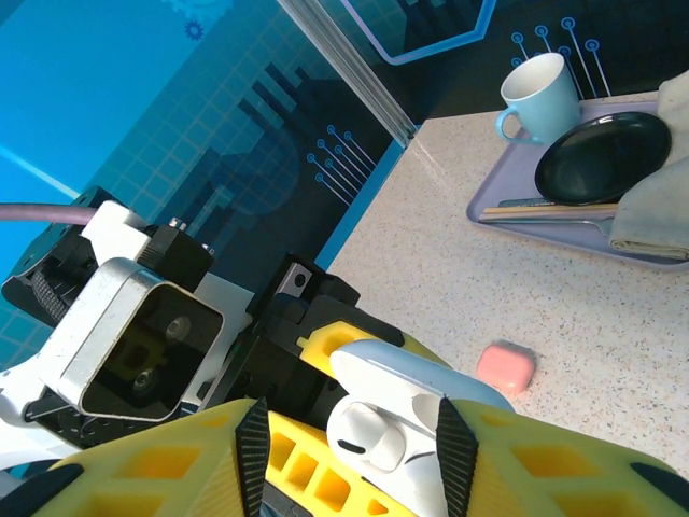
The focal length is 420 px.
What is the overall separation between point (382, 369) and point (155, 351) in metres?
0.068

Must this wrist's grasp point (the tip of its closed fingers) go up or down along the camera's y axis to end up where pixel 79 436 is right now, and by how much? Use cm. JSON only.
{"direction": "down", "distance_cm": 6.5}

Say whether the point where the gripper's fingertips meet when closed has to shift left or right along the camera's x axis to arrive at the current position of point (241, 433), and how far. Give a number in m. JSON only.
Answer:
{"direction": "left", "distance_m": 0.020}

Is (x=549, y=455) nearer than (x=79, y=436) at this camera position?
Yes

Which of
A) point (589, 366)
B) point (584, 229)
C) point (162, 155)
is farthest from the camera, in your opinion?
point (162, 155)

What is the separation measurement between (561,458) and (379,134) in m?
0.919

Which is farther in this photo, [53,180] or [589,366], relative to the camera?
[53,180]

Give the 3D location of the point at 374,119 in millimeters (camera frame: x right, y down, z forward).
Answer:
(61, -312, 914)

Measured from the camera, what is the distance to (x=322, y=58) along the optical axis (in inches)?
32.40

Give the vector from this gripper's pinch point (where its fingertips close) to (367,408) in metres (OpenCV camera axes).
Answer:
(0.005, 0.008, 0.030)

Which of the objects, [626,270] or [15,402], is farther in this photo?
[626,270]

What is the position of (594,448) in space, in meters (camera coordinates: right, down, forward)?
(0.039, 0.029, 0.065)

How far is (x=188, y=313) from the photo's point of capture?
5.20 inches

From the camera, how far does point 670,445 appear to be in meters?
0.343

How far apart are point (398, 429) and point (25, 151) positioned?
2.324 feet

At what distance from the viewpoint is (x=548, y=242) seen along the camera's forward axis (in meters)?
0.520

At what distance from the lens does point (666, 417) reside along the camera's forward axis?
0.354 metres

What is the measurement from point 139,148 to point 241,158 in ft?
0.561

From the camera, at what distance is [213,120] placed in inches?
28.85

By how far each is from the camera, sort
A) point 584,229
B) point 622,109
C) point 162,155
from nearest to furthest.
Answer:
point 584,229 → point 622,109 → point 162,155

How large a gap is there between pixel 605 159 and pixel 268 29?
597mm

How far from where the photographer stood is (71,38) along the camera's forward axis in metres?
0.607

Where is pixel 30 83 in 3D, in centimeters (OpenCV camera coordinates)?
(-44.6, -25.4, 59.1)

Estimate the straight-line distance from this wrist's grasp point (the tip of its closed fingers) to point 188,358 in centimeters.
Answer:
6.6

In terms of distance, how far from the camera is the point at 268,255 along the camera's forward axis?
0.833 m

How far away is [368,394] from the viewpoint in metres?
0.121

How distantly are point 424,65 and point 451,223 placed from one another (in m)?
0.307
